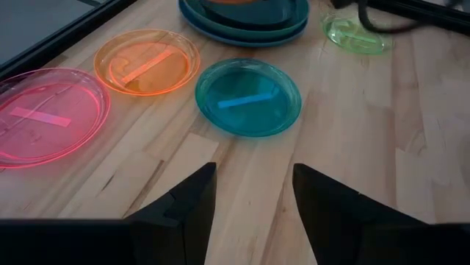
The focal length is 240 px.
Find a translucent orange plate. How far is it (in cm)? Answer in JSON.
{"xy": [147, 61], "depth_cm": 38.5}
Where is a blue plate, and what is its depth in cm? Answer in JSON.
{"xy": [236, 41], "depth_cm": 41.6}
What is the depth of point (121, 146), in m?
0.292
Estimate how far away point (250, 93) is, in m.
0.369
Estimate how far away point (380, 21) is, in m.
0.560
